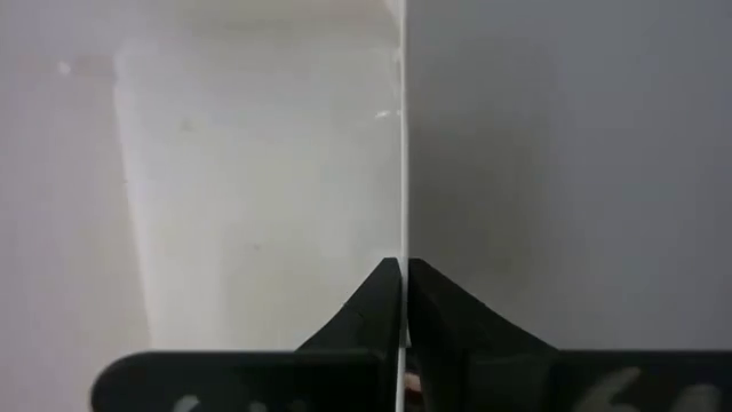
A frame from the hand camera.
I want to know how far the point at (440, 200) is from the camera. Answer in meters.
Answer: 0.338 meters
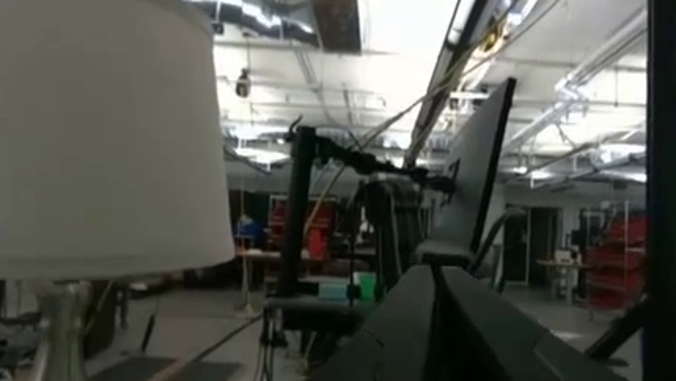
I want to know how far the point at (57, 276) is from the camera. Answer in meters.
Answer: 0.325 meters
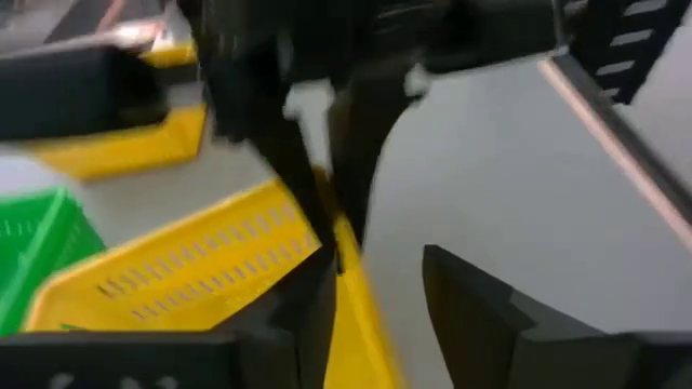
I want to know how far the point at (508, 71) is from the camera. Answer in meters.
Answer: 0.349 meters
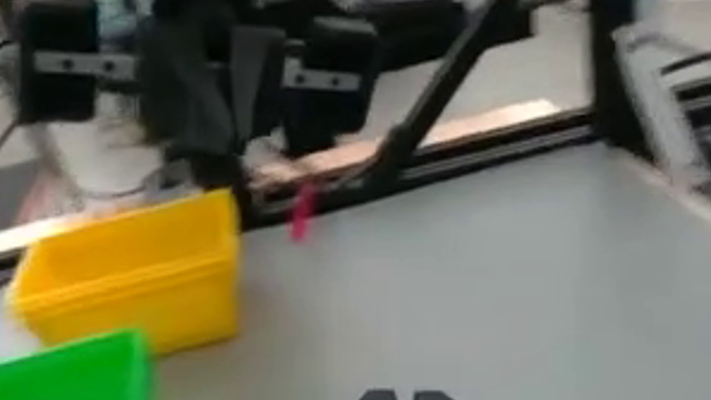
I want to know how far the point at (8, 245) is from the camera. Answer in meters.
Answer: 0.776 meters
